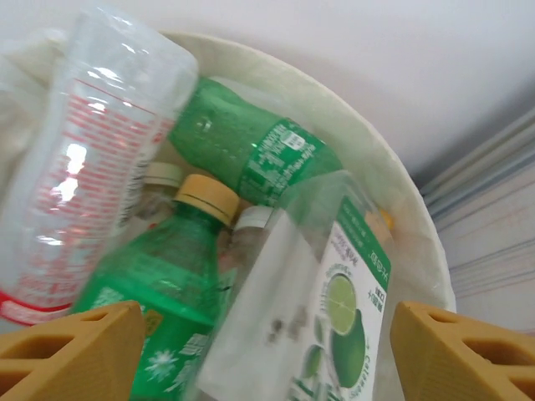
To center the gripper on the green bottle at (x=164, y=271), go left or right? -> left
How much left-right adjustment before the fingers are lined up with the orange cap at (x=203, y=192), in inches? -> left: 1.3
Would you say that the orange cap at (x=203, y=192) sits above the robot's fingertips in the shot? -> yes
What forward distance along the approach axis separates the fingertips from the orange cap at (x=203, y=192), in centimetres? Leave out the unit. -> 7.6
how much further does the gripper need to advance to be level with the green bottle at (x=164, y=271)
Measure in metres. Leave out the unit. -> 0.041
